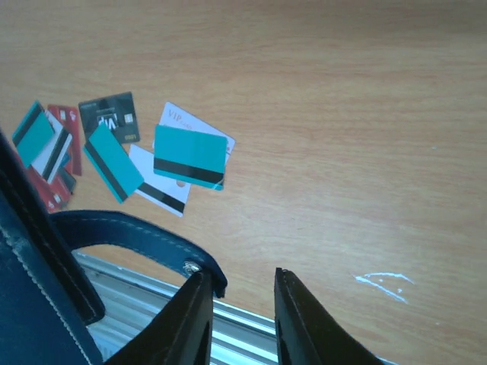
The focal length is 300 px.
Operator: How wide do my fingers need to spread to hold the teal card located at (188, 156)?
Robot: 5.4 cm
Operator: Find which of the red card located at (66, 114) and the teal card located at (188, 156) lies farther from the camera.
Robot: The red card
